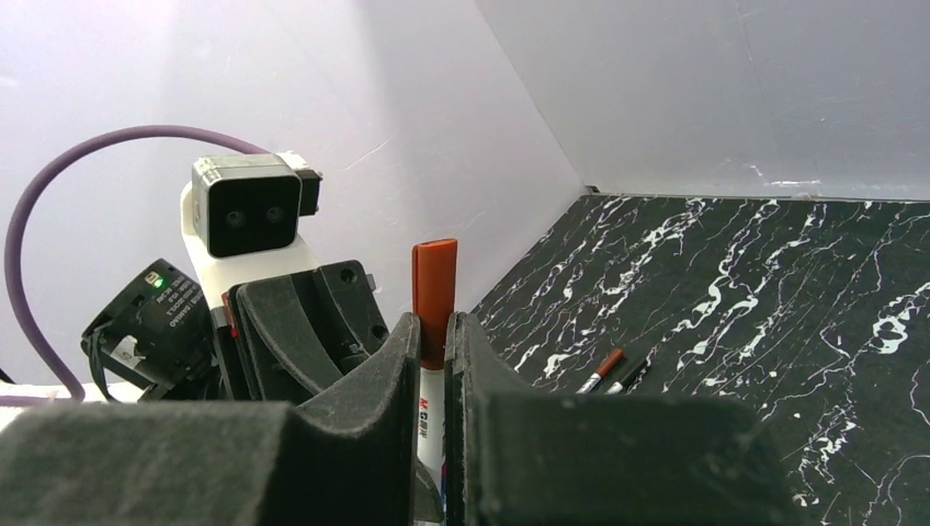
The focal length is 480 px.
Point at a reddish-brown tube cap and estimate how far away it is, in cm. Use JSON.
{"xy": [437, 252], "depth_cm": 14.0}
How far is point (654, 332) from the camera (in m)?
0.58
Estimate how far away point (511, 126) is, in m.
0.89
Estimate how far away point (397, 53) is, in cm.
77.4
